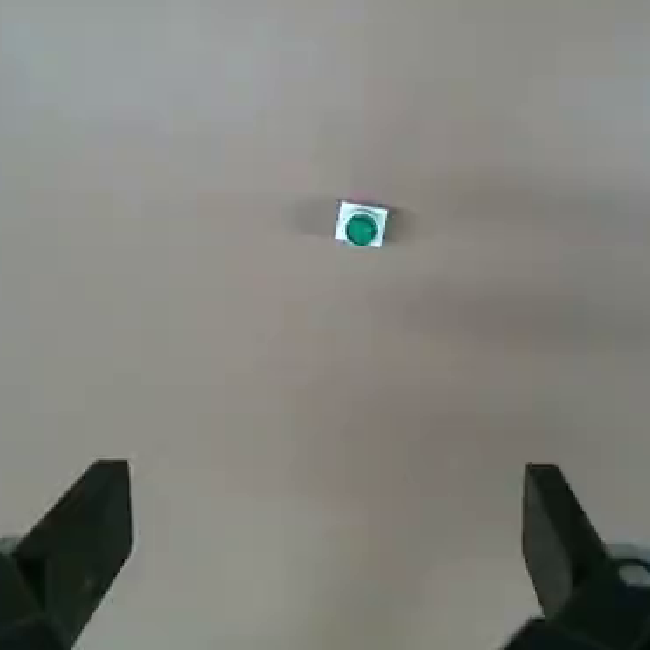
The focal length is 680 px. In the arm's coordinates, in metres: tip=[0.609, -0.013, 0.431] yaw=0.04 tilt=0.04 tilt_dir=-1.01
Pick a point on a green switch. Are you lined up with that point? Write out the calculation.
Green switch: pixel (359, 229)
Spot straight below the gripper: (353, 246)
Gap right in the picture ~ 0.004 m
Gap up in the picture ~ 0.012 m
Picture right, in the arm's axes = (cos(yaw), sin(yaw)) = (cos(0.04), sin(0.04)) = (0.999, 0.040)
Picture up, in the arm's axes = (-sin(yaw), cos(yaw)) = (-0.040, 0.999)
Move = gap right * picture right + gap up * picture up = 0.004 * (0.999, 0.040) + 0.012 * (-0.040, 0.999) = (0.004, 0.012) m
Goal = tip + move = (0.609, -0.013) + (0.004, 0.012) = (0.613, -0.001) m
Distance to move = sqrt(0.004**2 + 0.012**2) = 0.013 m
Lined up (within 0.02 m)? 0.013 < 0.02, so yes
